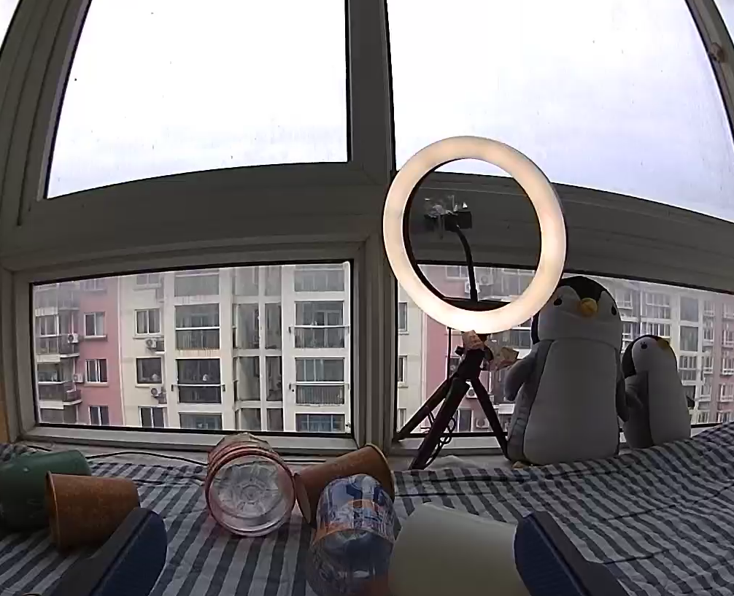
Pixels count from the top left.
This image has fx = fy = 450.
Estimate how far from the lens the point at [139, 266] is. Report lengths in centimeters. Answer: Roughly 69.6 cm from the viewpoint.
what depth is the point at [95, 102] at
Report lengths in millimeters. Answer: Maybe 707 mm.
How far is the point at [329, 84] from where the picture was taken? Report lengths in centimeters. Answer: Roughly 71.7 cm from the viewpoint.
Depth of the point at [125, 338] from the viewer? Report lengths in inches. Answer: I'd estimate 28.2 in.
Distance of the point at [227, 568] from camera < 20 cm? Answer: no
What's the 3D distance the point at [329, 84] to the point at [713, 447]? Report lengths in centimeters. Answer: approx 83.4 cm
